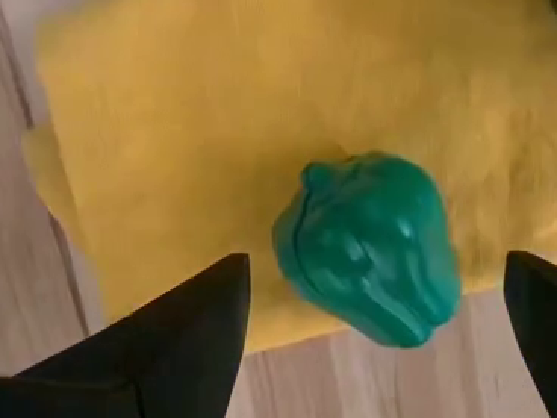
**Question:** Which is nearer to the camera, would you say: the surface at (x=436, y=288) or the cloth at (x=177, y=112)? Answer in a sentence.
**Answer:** Of the surface at (x=436, y=288) and the cloth at (x=177, y=112), the lower depth value goes to the surface at (x=436, y=288).

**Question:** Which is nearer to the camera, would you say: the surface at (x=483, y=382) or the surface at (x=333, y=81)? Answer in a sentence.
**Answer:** Of the surface at (x=483, y=382) and the surface at (x=333, y=81), the lower depth value goes to the surface at (x=333, y=81).

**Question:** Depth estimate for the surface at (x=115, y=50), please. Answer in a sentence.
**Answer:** The surface at (x=115, y=50) is at a depth of 153 mm.

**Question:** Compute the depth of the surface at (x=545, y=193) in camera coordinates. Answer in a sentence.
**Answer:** The z-distance from the camera to the surface at (x=545, y=193) is 145 mm.

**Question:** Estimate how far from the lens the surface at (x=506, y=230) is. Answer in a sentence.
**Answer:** The camera sees the surface at (x=506, y=230) at a depth of 148 mm.

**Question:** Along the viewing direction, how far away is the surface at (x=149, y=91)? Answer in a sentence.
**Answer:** The distance between the lens and the surface at (x=149, y=91) is 155 mm.

